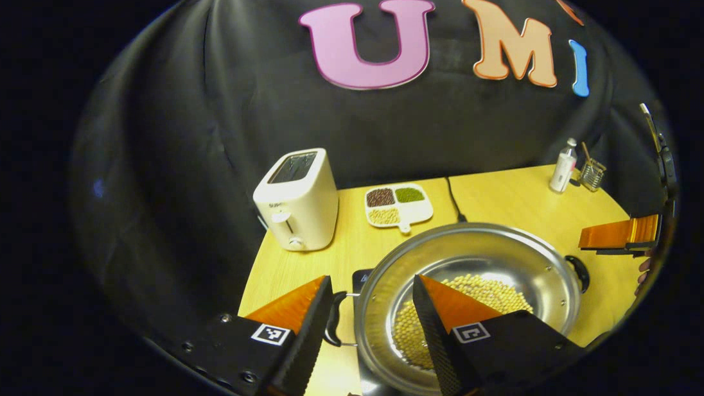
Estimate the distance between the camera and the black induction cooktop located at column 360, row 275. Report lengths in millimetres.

304

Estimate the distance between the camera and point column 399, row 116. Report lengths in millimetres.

464

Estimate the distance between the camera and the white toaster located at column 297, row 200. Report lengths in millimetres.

339

